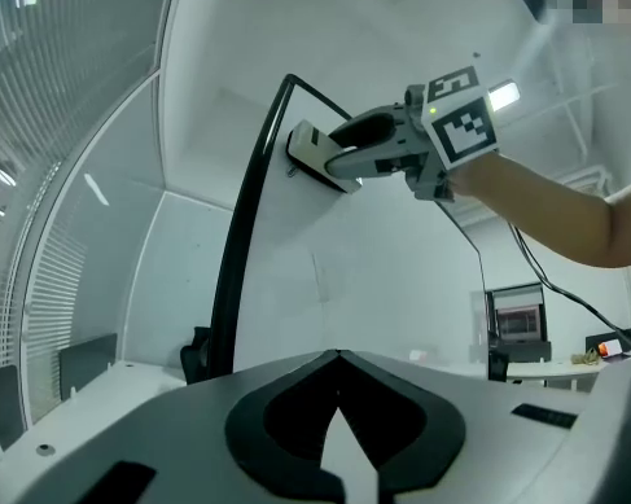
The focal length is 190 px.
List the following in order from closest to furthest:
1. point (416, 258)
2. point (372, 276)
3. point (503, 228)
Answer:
point (372, 276), point (416, 258), point (503, 228)

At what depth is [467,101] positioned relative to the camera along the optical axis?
0.107m

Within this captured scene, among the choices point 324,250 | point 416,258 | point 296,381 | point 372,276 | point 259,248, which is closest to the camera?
point 296,381

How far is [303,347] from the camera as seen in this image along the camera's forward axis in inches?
7.51

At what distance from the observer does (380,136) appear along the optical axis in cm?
23.7

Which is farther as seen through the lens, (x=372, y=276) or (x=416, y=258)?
(x=416, y=258)

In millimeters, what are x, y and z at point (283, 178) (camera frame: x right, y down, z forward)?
(-40, -88, 226)

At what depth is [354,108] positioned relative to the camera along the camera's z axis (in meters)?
2.025

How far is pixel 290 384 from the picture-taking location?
7.3cm

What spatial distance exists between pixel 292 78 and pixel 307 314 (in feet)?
1.249

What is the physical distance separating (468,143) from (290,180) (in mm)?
195

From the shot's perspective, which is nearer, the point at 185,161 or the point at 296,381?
the point at 296,381

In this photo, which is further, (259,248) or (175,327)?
(175,327)

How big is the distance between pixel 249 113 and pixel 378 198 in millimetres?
2520

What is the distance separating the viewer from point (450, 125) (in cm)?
12.6

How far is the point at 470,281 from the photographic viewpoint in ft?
2.158

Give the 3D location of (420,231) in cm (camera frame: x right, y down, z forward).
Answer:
(24.9, -5.0, 42.4)

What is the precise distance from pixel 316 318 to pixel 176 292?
183.7 centimetres

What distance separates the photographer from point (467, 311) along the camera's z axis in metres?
0.554

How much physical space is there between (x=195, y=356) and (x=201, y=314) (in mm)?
450

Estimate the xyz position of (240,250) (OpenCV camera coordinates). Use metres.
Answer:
(-0.069, -0.001, 0.177)

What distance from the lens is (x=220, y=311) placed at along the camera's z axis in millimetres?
154

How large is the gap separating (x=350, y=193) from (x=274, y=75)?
7.847 feet
